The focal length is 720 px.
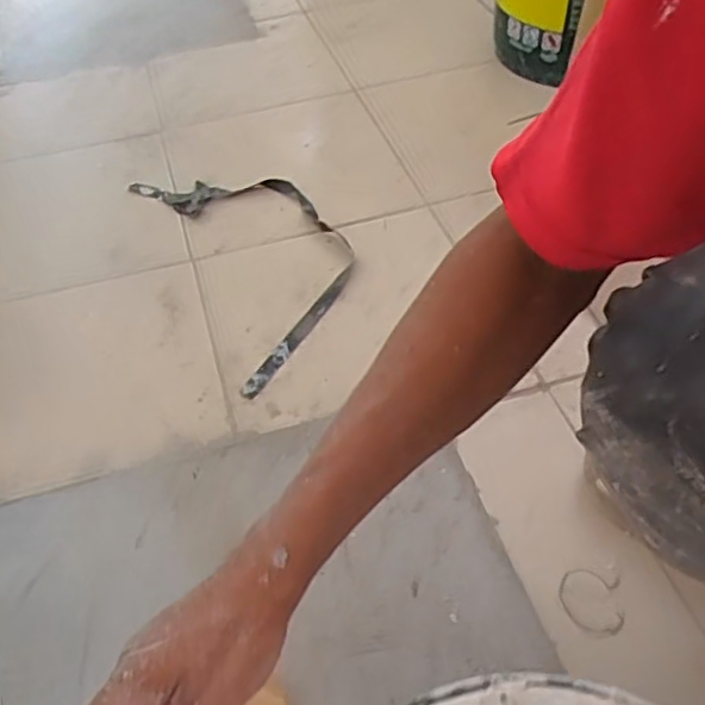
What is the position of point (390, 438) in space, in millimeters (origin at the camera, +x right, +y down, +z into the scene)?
(20, 47, 399)

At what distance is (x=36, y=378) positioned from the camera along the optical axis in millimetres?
737

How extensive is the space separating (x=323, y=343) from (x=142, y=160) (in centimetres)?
46.0

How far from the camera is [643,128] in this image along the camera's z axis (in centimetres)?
30.3

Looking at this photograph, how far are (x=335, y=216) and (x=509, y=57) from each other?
445 millimetres

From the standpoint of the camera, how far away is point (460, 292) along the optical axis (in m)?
0.391

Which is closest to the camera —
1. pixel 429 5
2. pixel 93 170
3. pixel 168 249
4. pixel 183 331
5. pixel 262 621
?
pixel 262 621

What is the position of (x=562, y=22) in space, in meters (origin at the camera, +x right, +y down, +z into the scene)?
(0.294, -0.464, 1.005)

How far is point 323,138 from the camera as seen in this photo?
3.329ft

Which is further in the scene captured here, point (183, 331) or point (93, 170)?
point (93, 170)

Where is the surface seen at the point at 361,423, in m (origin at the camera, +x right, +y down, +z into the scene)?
(0.005, 0.038, 0.392)

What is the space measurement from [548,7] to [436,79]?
19.5 cm

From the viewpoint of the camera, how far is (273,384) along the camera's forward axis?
724 millimetres

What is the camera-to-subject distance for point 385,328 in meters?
0.767

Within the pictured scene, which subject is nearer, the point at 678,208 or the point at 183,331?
the point at 678,208

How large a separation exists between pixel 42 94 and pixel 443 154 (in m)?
0.677

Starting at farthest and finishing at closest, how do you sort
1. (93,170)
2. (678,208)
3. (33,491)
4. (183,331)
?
(93,170), (183,331), (33,491), (678,208)

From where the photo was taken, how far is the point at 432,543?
61.5cm

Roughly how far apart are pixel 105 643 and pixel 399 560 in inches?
9.71

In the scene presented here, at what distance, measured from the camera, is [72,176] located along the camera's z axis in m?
0.997

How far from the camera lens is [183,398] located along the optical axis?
2.354ft

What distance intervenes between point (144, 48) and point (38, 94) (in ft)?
0.828

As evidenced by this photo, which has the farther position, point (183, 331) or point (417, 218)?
point (417, 218)
